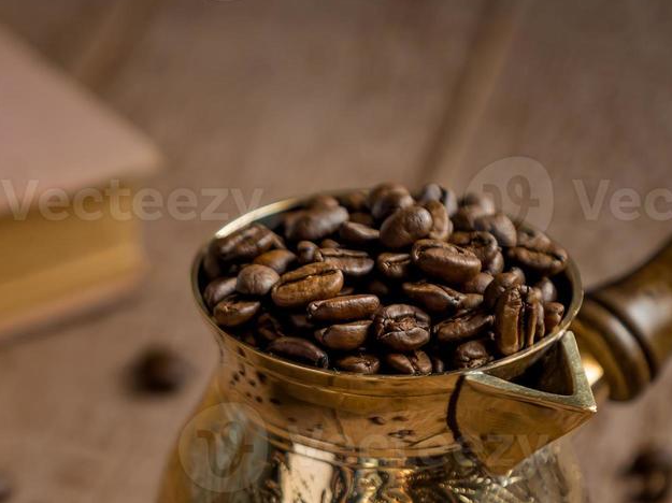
I want to know how far the pile of coffee beans in pot is from the camera. Use centimeters. No need to be exact.
47 cm, roughly.
Depth of the point at (432, 406) from the viewer? Use centimeters. No need to be exact.
46 cm, roughly.
i need the depth for the point at (24, 335)
Use centimeters. No need to be exact.
It's 64 cm away.
Depth estimate for the point at (666, 184), please. Use centimeters. No need to be exact.
68 cm, roughly.
Find the distance between the point at (272, 485) and the camera. Use centimeters. No need to be exact.
48 cm.
Give an estimate of the distance between the pile of coffee beans in pot @ (387, 284) and the point at (272, 485). Use centimeters. No need to be exact.
Estimated: 4 cm.
